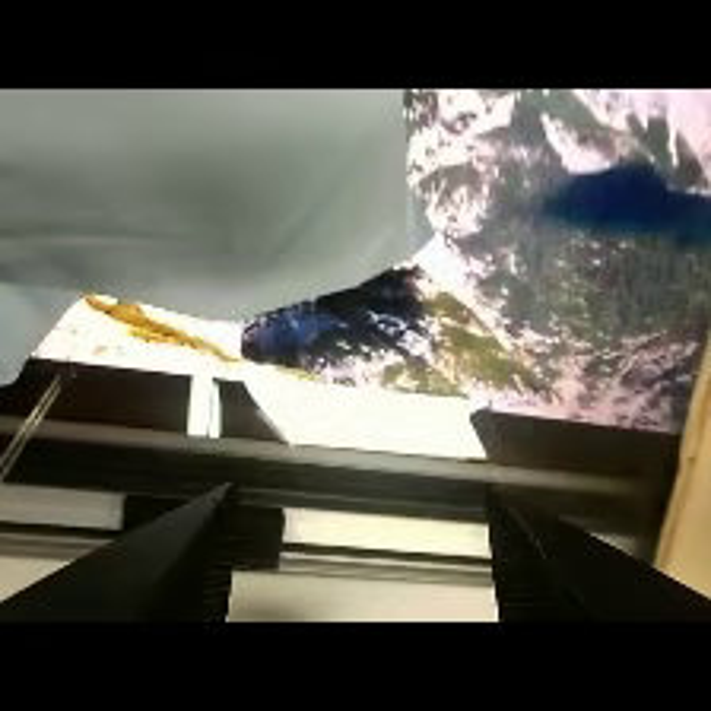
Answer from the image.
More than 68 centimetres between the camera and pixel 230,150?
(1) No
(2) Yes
(1) No
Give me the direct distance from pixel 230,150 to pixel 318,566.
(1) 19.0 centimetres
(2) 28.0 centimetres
(2) 28.0 centimetres
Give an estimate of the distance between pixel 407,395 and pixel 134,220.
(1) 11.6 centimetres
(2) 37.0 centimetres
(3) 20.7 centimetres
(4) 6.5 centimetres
(3) 20.7 centimetres
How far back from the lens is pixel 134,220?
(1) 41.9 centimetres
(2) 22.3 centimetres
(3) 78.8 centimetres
(1) 41.9 centimetres
